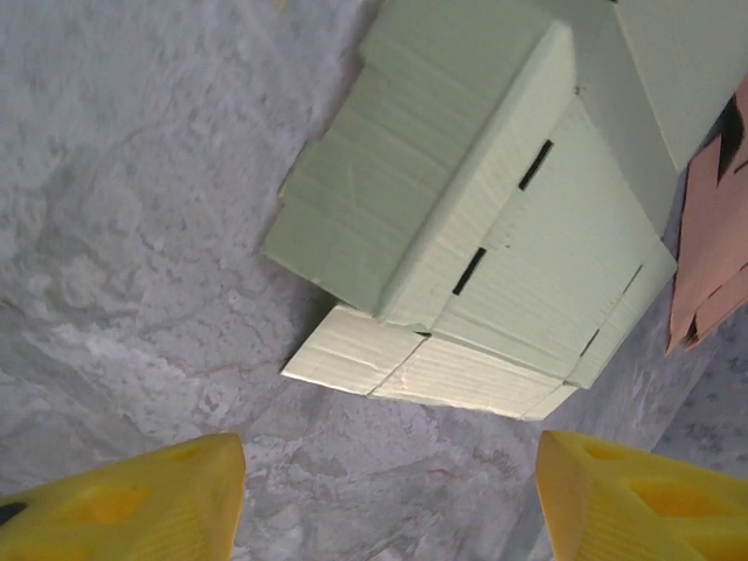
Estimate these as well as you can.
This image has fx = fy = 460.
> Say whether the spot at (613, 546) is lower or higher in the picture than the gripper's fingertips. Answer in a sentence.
The spot at (613, 546) is lower in the picture.
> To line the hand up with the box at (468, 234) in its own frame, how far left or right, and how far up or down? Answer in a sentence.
Aligning the claw with the box at (468, 234) in the gripper's own frame takes 27 millimeters to the right and 20 millimeters up.
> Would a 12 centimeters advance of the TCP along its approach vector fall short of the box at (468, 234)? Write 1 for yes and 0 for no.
0
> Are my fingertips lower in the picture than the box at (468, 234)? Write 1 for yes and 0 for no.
1.
